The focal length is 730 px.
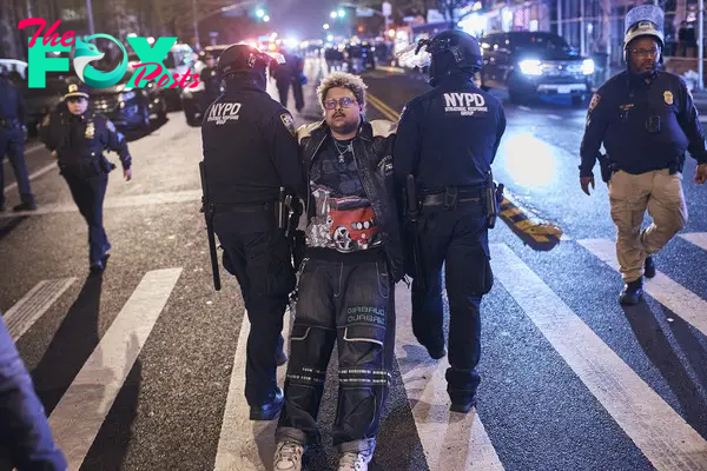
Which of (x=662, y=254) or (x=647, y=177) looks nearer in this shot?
(x=647, y=177)

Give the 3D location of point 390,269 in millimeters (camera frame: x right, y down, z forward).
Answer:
(200, 181, 3930)

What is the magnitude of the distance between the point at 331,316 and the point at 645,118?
9.98 ft

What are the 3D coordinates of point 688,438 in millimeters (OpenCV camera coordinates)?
(1752, 1062, 3807)

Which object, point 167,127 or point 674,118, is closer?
point 674,118

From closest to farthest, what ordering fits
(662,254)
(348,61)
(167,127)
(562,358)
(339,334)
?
(339,334)
(562,358)
(662,254)
(167,127)
(348,61)

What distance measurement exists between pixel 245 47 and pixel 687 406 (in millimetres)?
3245

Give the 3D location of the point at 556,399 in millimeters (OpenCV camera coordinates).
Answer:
(1208, 977, 4328)

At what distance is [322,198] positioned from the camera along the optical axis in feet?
12.7

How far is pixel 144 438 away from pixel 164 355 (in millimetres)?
1243

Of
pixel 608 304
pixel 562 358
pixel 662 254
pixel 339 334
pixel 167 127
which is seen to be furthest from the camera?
pixel 167 127

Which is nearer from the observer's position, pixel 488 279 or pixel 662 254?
pixel 488 279

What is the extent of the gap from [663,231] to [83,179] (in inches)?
215

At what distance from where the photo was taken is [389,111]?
19.7 m

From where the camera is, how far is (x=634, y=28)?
5352 mm

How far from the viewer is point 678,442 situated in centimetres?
378

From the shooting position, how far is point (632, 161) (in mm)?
5531

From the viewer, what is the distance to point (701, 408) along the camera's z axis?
413 cm

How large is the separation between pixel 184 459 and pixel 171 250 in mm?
4582

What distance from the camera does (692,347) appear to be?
4.95 metres

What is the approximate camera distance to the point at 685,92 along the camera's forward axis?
542 cm

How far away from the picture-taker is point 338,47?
59406 millimetres

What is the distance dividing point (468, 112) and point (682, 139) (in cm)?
228
